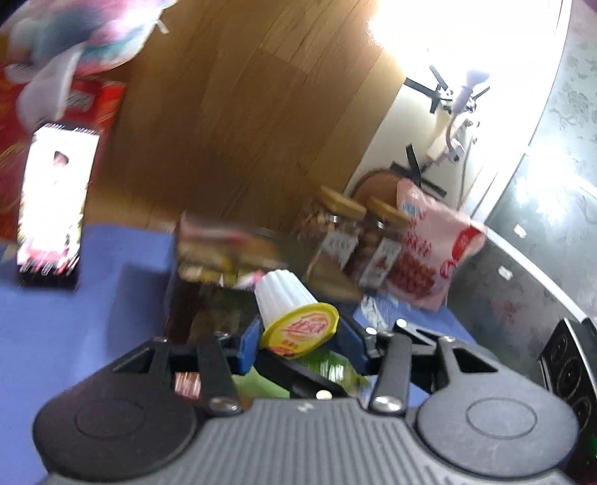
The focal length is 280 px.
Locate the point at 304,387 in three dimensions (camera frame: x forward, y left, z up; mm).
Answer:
(127, 0, -65)

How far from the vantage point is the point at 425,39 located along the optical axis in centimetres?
36.7

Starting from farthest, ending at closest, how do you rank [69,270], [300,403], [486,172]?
[486,172] → [69,270] → [300,403]

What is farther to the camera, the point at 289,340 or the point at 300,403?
the point at 289,340

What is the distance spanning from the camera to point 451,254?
0.53 m

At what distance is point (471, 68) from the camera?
1.122 feet

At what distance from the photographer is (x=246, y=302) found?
234mm

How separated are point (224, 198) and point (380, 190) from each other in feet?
0.96

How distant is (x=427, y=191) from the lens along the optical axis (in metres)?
0.60

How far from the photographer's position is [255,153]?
402 mm

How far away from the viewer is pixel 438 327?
53.6 centimetres

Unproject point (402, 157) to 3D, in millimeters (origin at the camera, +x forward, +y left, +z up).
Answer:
(520, -199, 201)

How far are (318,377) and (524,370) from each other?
0.69 metres

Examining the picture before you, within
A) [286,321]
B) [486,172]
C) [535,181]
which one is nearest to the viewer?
[286,321]

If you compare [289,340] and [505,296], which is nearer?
[289,340]

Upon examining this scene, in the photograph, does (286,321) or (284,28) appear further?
(284,28)

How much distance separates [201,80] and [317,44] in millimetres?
175

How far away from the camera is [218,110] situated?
338 mm

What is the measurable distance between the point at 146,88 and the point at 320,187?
1.091ft

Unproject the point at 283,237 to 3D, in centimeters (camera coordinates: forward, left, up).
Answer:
(37.0, 2.8, 2.6)

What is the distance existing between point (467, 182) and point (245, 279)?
702 millimetres

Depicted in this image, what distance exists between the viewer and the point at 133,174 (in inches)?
13.25

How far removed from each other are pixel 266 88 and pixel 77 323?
37.0cm
